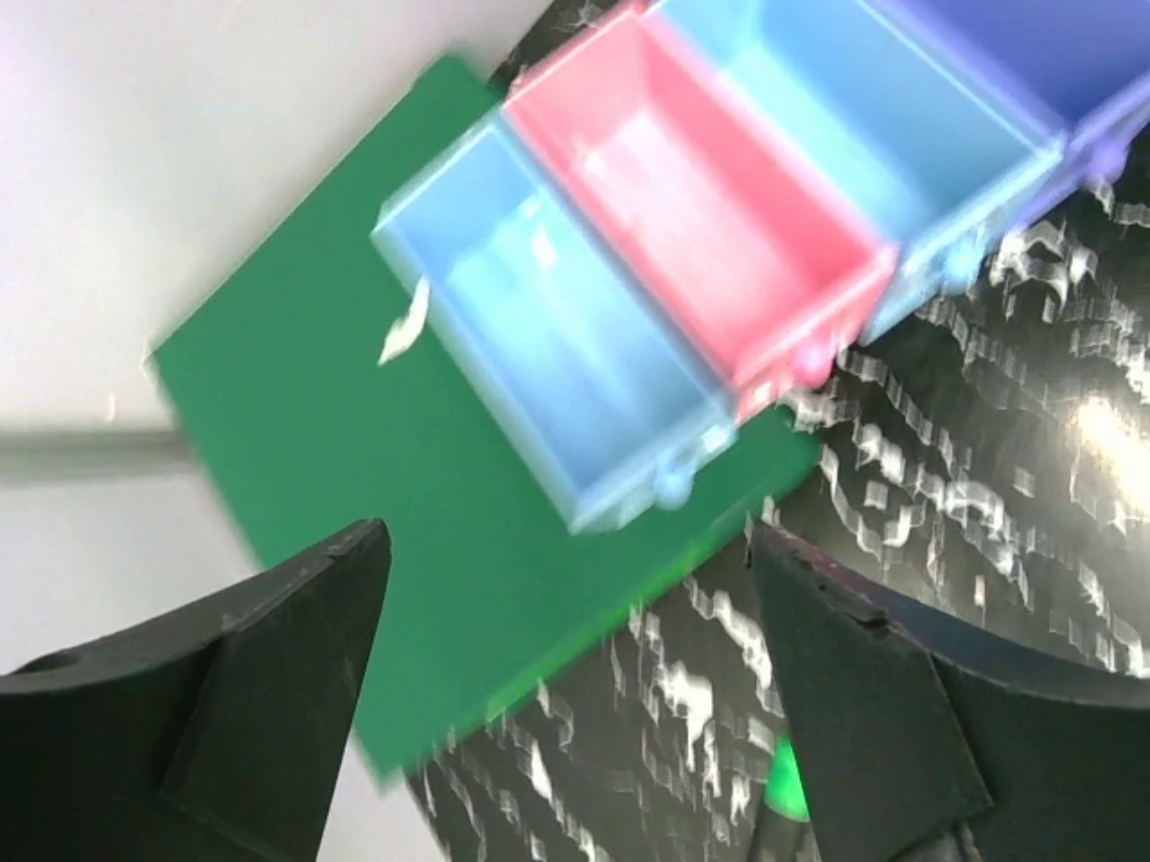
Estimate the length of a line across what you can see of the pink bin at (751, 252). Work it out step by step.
Physical span ≈ 18.0 cm
Opposite edges: (584, 34), (834, 355)
Apparent span = √((834 − 584)² + (355 − 34)²) = 407 px
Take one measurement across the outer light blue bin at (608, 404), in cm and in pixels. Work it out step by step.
Physical span ≈ 19.3 cm
Opposite edges: (415, 180), (684, 500)
Apparent span = √((684 − 415)² + (500 − 180)²) = 418 px
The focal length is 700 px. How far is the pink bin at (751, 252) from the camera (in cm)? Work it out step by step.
Distance = focal length × physical span ÷ apparent span = 700 × 18.0 ÷ 407 = 31.0 cm
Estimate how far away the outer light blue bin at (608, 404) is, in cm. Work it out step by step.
Distance = focal length × physical span ÷ apparent span = 700 × 19.3 ÷ 418 = 32.3 cm
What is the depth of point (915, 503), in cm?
36.8
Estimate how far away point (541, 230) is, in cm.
37.2
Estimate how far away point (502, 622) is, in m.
0.378
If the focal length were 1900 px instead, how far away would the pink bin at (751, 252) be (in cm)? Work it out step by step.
Distance = focal length × physical span ÷ apparent span = 1900 × 18.0 ÷ 407 = 84.0 cm
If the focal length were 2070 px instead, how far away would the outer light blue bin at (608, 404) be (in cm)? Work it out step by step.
Distance = focal length × physical span ÷ apparent span = 2070 × 19.3 ÷ 418 = 95.6 cm
